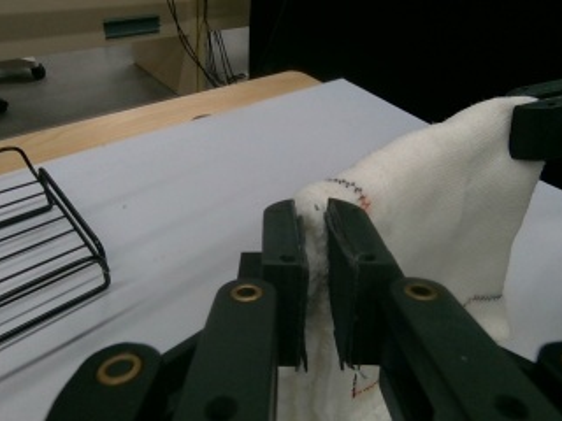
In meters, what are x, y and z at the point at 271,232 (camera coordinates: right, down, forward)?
(-0.002, 0.005, 0.088)

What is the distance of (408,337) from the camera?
0.201 ft

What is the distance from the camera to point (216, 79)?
1797 mm

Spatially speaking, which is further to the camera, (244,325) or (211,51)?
(211,51)

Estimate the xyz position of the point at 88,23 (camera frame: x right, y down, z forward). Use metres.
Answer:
(-0.653, -0.635, 1.271)

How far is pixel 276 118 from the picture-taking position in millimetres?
505

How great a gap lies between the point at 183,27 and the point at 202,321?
1.488 m

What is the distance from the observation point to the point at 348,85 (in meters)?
0.621

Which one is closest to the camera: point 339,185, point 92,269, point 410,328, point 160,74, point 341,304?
point 410,328

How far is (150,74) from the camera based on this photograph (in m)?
1.936

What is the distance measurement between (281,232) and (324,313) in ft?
0.078

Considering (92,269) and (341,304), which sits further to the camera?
(92,269)

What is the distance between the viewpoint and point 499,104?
0.515ft

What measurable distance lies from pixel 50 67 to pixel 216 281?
2045mm

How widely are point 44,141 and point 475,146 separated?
1.477 ft

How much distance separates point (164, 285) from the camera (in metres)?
0.286

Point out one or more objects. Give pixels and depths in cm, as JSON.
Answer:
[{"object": "fabric", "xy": [427, 202], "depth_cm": 13.6}]

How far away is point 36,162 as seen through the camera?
15.75 inches
